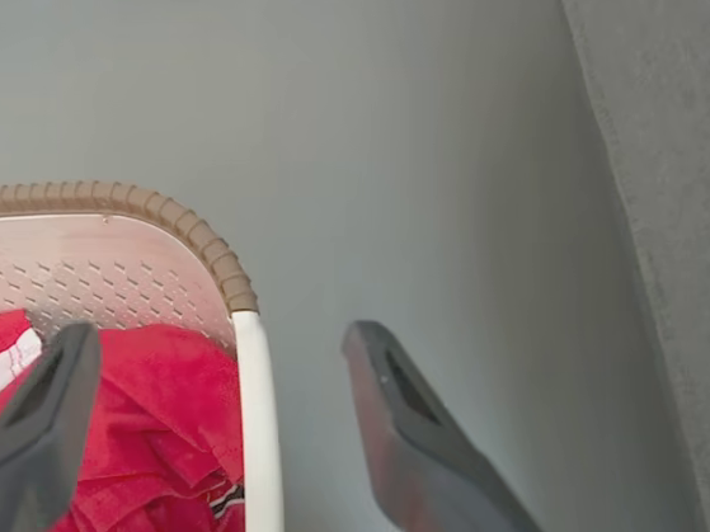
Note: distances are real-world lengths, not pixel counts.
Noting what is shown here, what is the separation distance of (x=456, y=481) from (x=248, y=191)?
30.6cm

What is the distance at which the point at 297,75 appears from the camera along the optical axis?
0.400 m

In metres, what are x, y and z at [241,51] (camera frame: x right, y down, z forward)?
(-0.073, -0.141, 0.410)

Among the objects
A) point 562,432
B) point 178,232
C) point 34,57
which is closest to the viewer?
point 178,232

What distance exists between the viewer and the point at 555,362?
318 mm

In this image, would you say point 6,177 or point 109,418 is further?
point 6,177

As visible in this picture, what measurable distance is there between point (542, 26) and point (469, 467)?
1.215 ft

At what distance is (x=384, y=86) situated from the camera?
0.393 m

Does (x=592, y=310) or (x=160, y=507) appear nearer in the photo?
(x=160, y=507)

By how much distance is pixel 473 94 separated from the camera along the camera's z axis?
0.386 m

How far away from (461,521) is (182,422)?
0.639ft

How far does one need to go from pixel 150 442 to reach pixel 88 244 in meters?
0.086

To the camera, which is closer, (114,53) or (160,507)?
(160,507)

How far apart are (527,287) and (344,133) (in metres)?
0.134

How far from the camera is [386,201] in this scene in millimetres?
361

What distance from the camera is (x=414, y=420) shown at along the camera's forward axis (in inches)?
3.52

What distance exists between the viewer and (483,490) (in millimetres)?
78

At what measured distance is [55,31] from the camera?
1.405ft

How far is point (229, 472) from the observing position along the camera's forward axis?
0.242 m

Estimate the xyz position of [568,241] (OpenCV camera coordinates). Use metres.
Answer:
(0.102, -0.011, 0.343)

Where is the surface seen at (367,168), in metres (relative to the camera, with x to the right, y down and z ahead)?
(0.006, -0.055, 0.371)

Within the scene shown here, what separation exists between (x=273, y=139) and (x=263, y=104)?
2.7 centimetres

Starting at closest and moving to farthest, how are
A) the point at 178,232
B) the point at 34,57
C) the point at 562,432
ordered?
the point at 178,232 < the point at 562,432 < the point at 34,57
